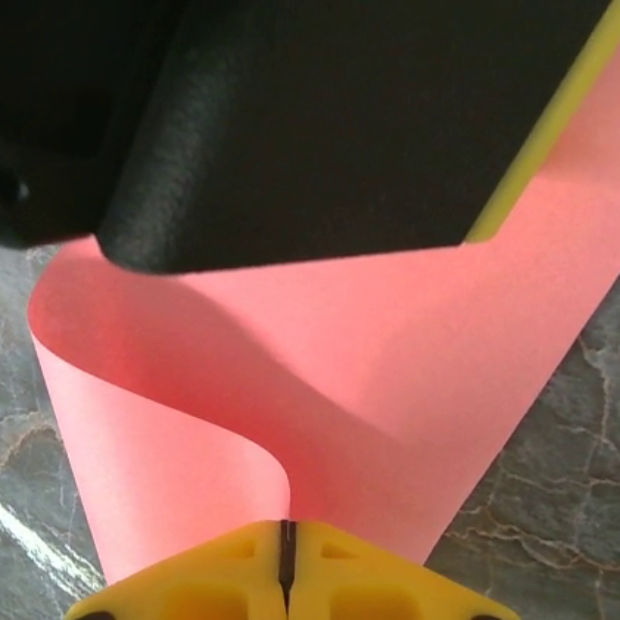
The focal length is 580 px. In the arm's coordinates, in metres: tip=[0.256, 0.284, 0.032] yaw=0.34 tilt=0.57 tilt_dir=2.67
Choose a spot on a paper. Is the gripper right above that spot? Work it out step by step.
Paper: pixel (348, 393)
Where the gripper would land: (331, 515)
Error right in the picture ~ 0.007 m
Error up in the picture ~ 0.025 m
Picture right, in the arm's axes = (cos(yaw), sin(yaw)) = (cos(0.34), sin(0.34)) = (0.943, 0.333)
Picture up, in the arm's axes = (-sin(yaw), cos(yaw)) = (-0.333, 0.943)
Move = error right * picture right + error up * picture up = 0.007 * (0.943, 0.333) + 0.025 * (-0.333, 0.943) = (-0.002, 0.026) m
Goal = tip + move = (0.256, 0.284) + (-0.002, 0.026) = (0.254, 0.310) m
Length of the move = sqrt((-0.002)**2 + 0.026**2) = 0.026 m
Lined up (within 0.02 m)? 0.026 >= 0.02, so no
